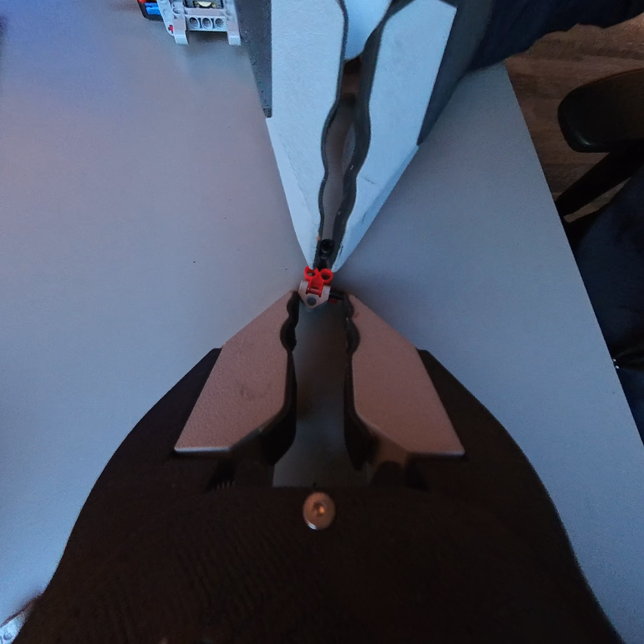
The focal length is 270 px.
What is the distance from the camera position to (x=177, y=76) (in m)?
0.182

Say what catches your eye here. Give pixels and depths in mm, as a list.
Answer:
- grey brick-built model [200,20]: 176 mm
- small black pin [325,247]: 135 mm
- small red-and-grey assembly [315,287]: 143 mm
- pale grey table [122,244]: 150 mm

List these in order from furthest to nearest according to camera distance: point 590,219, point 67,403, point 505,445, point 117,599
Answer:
point 590,219 → point 67,403 → point 505,445 → point 117,599

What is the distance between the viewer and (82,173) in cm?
15.7

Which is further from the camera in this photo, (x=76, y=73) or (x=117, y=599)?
(x=76, y=73)

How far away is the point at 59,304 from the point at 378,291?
0.170 m

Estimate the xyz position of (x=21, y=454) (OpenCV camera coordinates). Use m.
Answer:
(-0.134, 0.059, 0.121)

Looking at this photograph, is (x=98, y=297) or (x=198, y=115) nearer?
(x=98, y=297)

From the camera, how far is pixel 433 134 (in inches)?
7.79

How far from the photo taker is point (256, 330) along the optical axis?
0.339 feet

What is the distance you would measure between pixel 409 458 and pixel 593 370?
180 millimetres

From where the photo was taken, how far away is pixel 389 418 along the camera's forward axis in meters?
0.071

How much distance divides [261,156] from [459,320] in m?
0.163

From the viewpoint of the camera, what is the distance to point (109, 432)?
0.418 feet

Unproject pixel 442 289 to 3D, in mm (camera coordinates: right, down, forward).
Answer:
(75, -20, 168)

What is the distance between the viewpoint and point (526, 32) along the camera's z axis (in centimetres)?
20.5

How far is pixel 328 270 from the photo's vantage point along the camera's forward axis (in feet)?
0.460

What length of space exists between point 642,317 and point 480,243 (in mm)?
127
